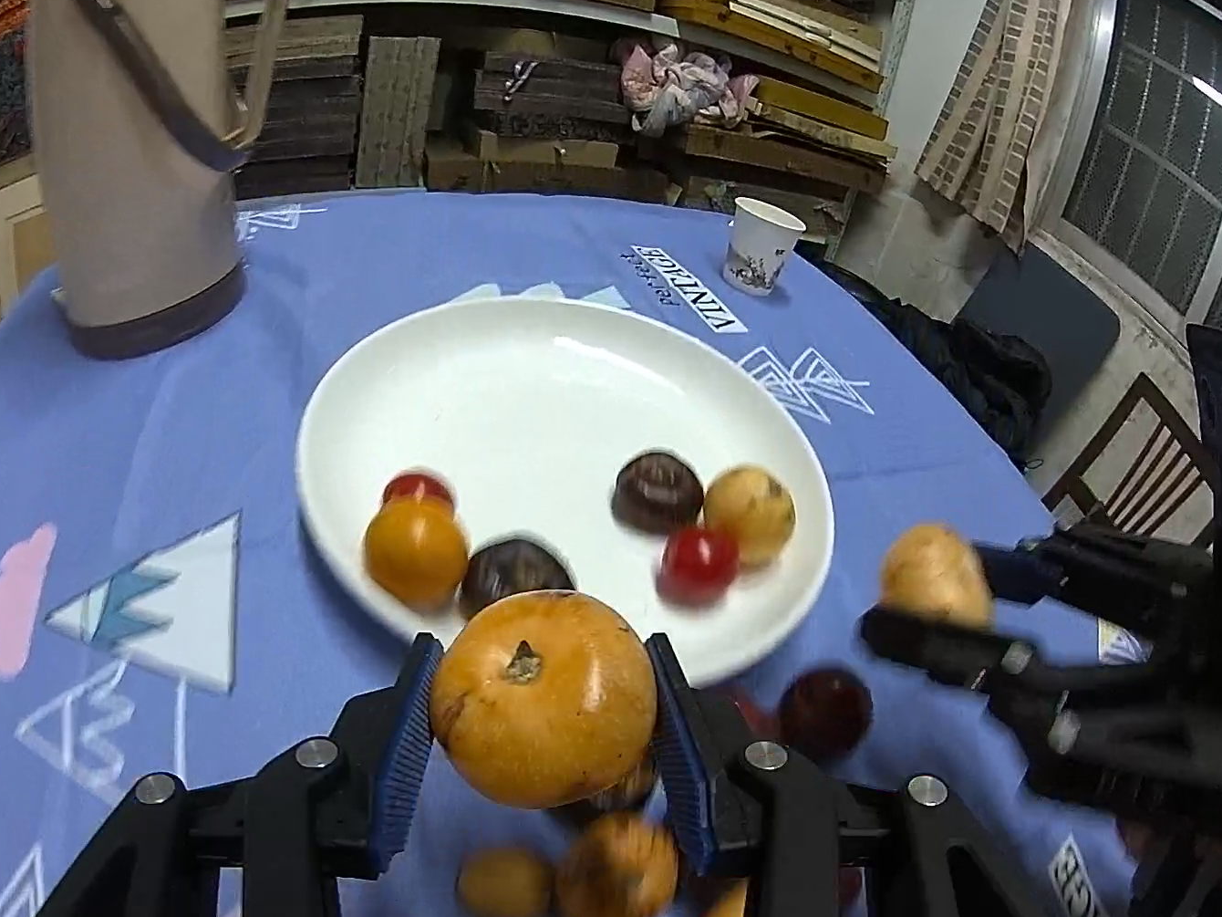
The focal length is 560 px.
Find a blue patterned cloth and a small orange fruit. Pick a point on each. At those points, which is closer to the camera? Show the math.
Blue patterned cloth: at (86, 478), depth ≈ 23.7 cm
Small orange fruit: at (416, 551), depth ≈ 18.7 cm
Comparison: 18.7 < 23.7
Closer to the camera: small orange fruit
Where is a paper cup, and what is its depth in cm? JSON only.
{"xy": [761, 256], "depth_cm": 47.0}
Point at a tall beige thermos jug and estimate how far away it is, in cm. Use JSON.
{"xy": [136, 131], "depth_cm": 21.4}
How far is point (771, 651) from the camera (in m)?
0.235
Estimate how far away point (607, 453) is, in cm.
29.9
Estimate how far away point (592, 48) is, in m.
1.066
